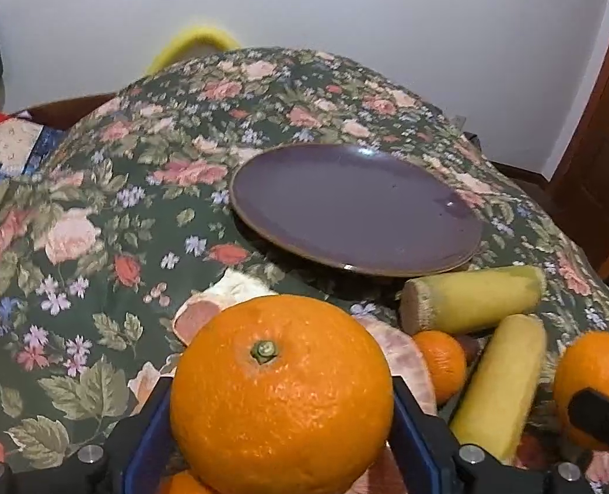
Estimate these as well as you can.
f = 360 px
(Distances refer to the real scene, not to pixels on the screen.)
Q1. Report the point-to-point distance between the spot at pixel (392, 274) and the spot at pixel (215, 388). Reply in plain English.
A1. Straight-line distance, the spot at pixel (392, 274) to the spot at pixel (215, 388): 5.3 inches.

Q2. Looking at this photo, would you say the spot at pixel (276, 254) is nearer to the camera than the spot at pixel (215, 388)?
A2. nope

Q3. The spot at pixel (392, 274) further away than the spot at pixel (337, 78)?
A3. nope

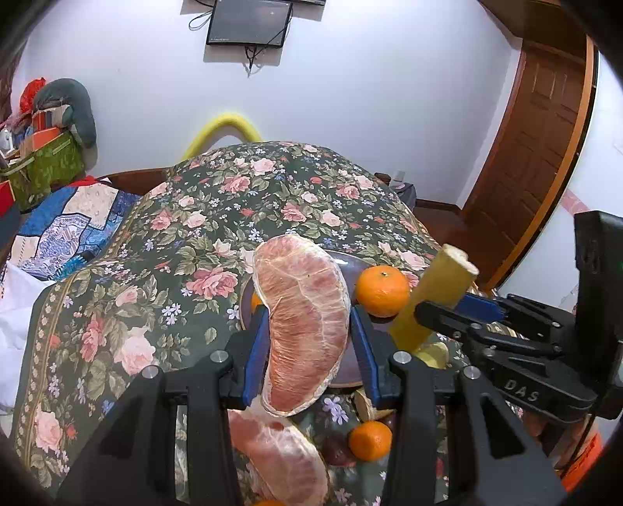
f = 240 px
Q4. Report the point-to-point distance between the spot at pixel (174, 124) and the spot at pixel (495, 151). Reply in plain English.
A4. Straight-line distance, the spot at pixel (174, 124) to the spot at pixel (495, 151): 96.7 inches.

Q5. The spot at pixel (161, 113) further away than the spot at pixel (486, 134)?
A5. nope

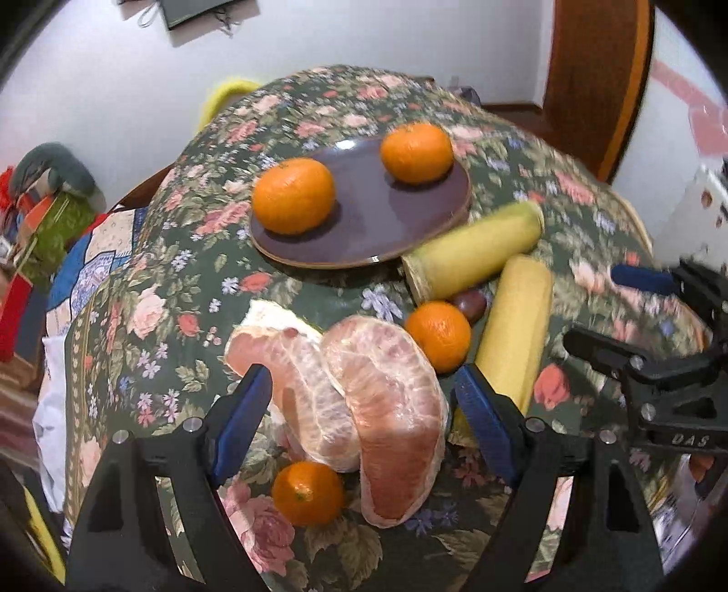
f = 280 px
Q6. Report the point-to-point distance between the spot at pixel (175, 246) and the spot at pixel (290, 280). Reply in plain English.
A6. Straight-line distance, the spot at pixel (175, 246) to the spot at pixel (290, 280): 5.7 inches.

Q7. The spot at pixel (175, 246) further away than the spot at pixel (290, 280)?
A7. yep

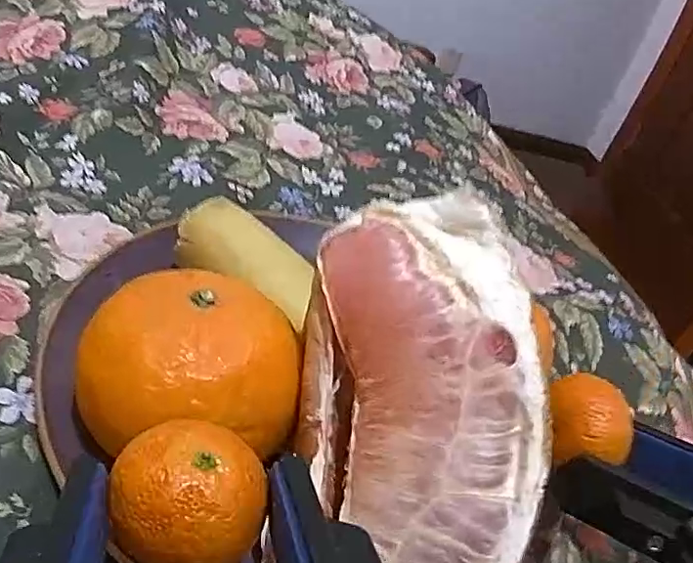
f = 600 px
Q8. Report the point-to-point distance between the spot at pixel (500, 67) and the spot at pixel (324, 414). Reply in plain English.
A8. Straight-line distance, the spot at pixel (500, 67) to the spot at pixel (324, 414): 75.8 inches.

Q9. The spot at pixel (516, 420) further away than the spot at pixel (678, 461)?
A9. nope

